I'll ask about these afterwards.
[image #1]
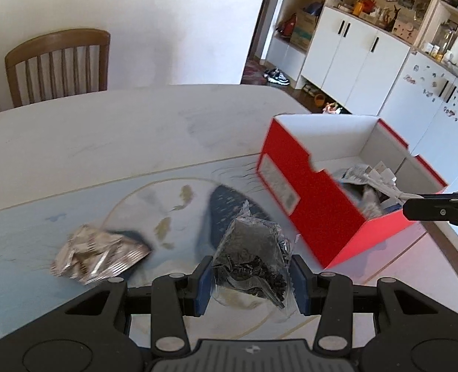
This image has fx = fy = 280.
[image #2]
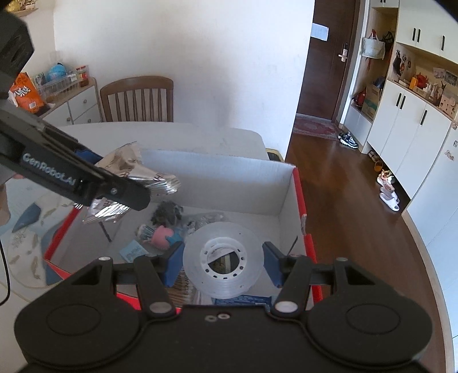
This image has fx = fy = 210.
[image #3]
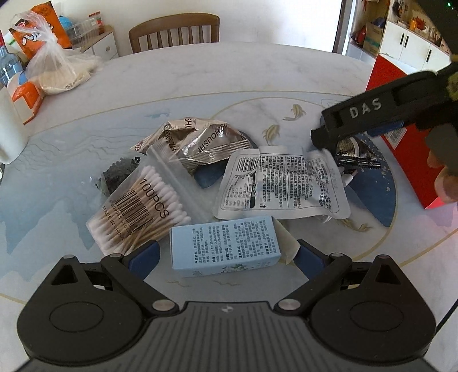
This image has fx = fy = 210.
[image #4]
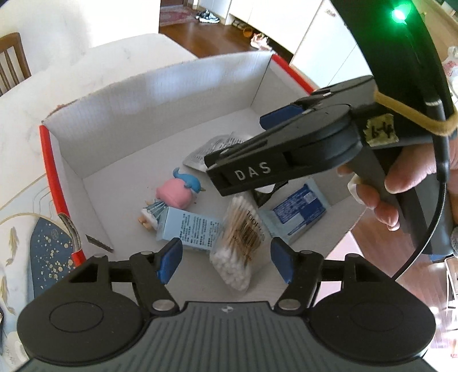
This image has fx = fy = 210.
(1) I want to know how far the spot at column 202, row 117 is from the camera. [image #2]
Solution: 122.7 cm.
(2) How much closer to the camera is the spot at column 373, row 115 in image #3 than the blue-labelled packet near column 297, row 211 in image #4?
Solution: 12.7 cm.
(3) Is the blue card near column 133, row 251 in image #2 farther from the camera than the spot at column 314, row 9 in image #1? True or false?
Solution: False.
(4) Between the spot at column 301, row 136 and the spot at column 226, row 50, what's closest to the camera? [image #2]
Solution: The spot at column 226, row 50.
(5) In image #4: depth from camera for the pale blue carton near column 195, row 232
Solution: 19.4 cm.
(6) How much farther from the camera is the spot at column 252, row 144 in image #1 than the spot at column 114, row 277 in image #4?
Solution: 43.5 cm.
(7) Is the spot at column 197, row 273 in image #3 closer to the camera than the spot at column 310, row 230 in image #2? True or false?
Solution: True.
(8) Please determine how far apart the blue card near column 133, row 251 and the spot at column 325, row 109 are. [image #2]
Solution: 289.3 cm.
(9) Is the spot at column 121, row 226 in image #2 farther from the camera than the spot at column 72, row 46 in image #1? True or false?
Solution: False.
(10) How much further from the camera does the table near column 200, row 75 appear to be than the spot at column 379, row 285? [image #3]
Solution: 28.1 cm.
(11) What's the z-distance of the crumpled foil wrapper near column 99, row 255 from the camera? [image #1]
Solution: 26.0 cm.
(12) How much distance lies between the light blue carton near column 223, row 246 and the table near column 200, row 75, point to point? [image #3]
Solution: 32.7 cm.
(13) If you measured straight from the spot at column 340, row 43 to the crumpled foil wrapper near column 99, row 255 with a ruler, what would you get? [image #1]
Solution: 245.4 cm.
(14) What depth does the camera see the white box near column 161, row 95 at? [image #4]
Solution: 19.8 cm.
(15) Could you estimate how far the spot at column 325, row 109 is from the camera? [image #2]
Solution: 243.8 cm.
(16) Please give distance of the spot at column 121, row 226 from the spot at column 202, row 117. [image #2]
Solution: 106.6 cm.
